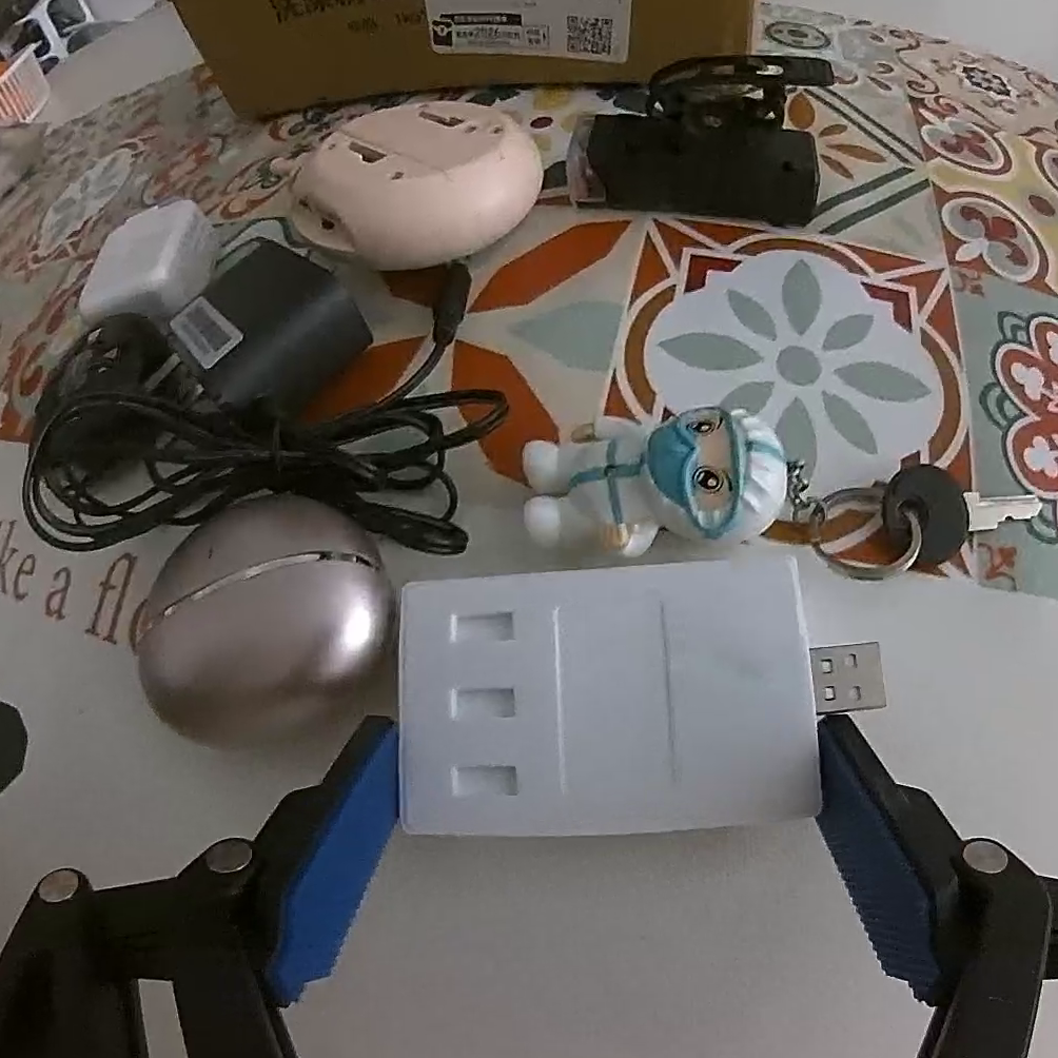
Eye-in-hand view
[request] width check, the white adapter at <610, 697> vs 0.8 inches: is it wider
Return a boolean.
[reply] True
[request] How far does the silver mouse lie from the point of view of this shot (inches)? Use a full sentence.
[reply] The z-distance from the camera to the silver mouse is 4.4 inches.
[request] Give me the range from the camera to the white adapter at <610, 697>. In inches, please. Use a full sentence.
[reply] The white adapter at <610, 697> sits 4.4 inches from the camera.
